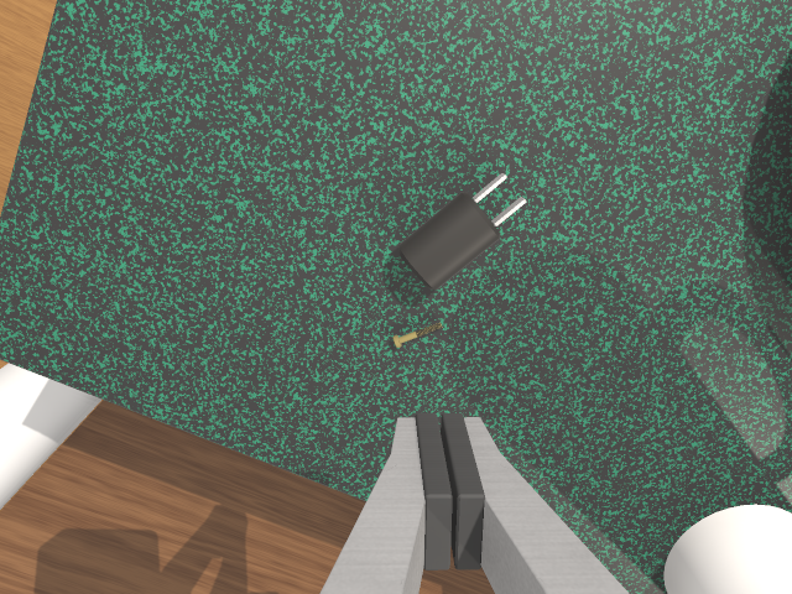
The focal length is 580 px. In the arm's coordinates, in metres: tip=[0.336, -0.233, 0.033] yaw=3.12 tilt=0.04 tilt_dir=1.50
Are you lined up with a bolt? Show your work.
Bolt: pixel (415, 334)
Going straight down, the gripper lands at: (416, 307)
Offset right in the picture ≈ -0.001 m
Offset up in the picture ≈ -0.011 m
Picture right, in the arm's axes = (cos(yaw), sin(yaw)) = (cos(3.12), sin(3.12)) = (-1.000, 0.022)
Picture up, in the arm's axes = (-sin(yaw), cos(yaw)) = (-0.022, -1.000)
Move = offset right * picture right + offset up * picture up = -0.001 * (-1.000, 0.022) + (-0.011) * (-0.022, -1.000) = (0.001, 0.011) m
New position = tip + move = (0.336, -0.233) + (0.001, 0.011) = (0.337, -0.222) m
Length of the move = sqrt(0.001^2 + 0.011^2) = 0.011 m
Lined up (within 0.02 m)? 0.011 < 0.02, so yes
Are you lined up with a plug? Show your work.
Plug: pixel (453, 236)
Going straight down, the gripper lands at: (416, 307)
Offset right in the picture ≈ 0.012 m
Offset up in the picture ≈ 0.037 m
Picture right, in the arm's axes = (cos(yaw), sin(yaw)) = (cos(3.12), sin(3.12)) = (-1.000, 0.022)
Picture up, in the arm's axes = (-sin(yaw), cos(yaw)) = (-0.022, -1.000)
Move = offset right * picture right + offset up * picture up = 0.012 * (-1.000, 0.022) + 0.037 * (-0.022, -1.000) = (-0.013, -0.037) m
New position = tip + move = (0.336, -0.233) + (-0.013, -0.037) = (0.323, -0.270) m
Length of the move = sqrt((-0.013)^2 + (-0.037)^2) = 0.039 m
Lined up (within 0.02 m)? 0.039 >= 0.02, so no
